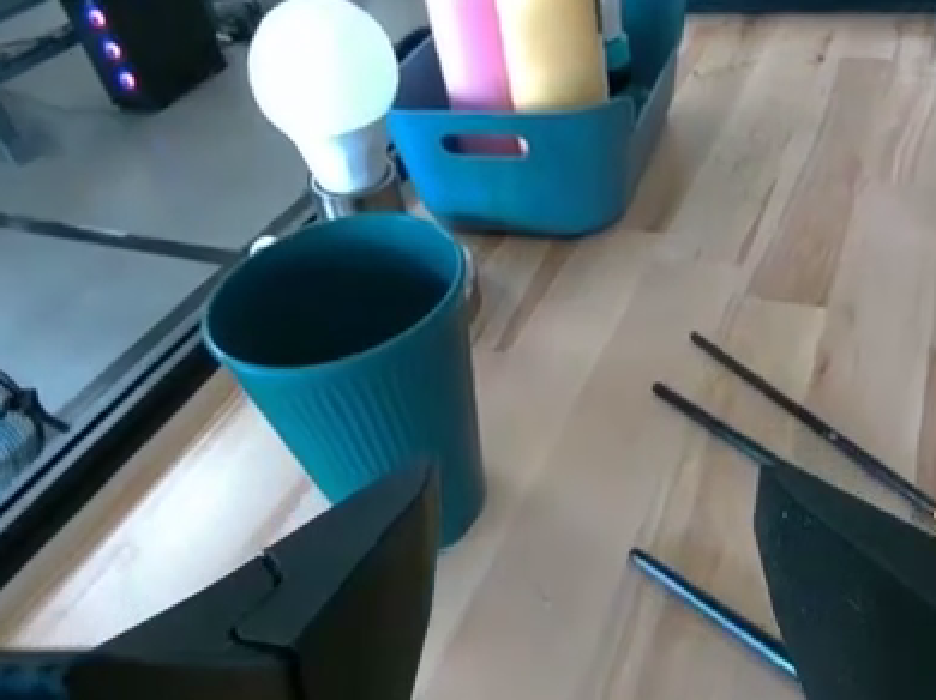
remaining stroke from fingertips to the teal cup seen at x=351, y=370 - 103 mm
the white light bulb seen at x=327, y=70 L-R distance from jaws - left: 91 mm
the white light bulb seen at x=327, y=70 along-axis offset from the gripper tips - 222 mm
